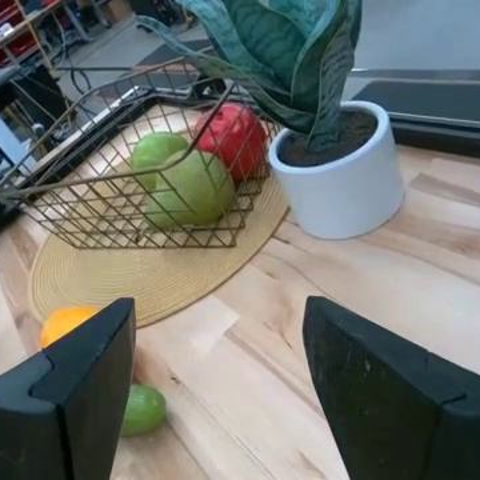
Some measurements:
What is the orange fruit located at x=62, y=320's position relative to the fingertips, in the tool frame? 4.6 inches left, 5.6 inches down and 9.4 inches forward
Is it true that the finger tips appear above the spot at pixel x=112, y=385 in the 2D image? yes
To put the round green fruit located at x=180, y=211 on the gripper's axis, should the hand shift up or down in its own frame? down
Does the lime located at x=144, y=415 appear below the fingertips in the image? yes
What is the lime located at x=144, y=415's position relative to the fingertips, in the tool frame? 1.5 inches left, 6.5 inches down and 5.9 inches forward
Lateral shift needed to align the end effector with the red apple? 1.7 inches right
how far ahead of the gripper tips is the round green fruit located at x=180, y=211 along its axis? 12.6 inches
